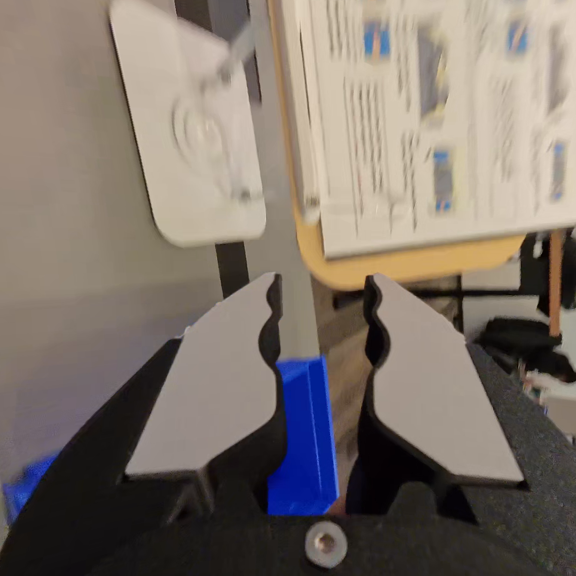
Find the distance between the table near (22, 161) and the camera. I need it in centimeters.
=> 29.6 cm
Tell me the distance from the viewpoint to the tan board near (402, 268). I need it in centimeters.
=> 32.1 cm
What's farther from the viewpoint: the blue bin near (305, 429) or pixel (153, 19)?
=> the blue bin near (305, 429)
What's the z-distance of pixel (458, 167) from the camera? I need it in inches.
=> 12.3 in
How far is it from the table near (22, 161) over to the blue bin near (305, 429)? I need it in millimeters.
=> 398 mm
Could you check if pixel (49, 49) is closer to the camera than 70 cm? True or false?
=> true
